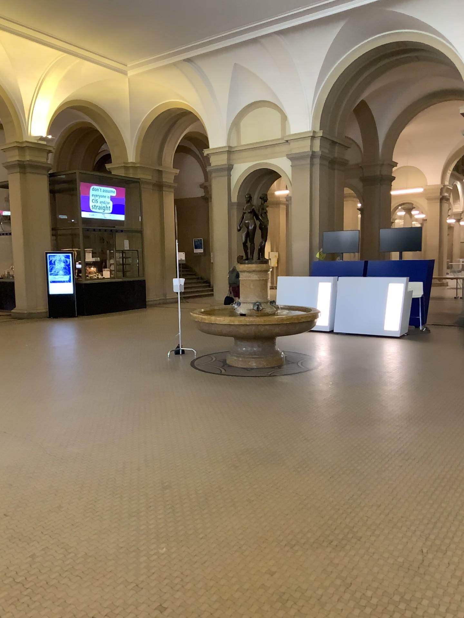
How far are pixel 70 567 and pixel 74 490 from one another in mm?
911

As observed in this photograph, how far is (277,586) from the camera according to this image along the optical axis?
8.14 ft

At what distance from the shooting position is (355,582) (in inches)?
98.7

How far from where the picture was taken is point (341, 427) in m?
4.68

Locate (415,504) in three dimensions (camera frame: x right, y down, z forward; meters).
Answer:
(1.17, 1.28, 3.25)

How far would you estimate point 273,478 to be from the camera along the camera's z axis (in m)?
3.68

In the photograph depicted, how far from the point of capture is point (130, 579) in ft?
8.37

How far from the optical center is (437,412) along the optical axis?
195 inches

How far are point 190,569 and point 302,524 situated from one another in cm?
76

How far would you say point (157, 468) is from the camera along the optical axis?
12.7ft

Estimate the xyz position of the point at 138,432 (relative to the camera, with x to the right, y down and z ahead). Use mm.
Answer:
(-844, 1177, 4648)

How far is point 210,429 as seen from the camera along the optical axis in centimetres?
470

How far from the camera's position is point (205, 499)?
3365 millimetres

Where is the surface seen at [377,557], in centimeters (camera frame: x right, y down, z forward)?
(77, 134, 269)
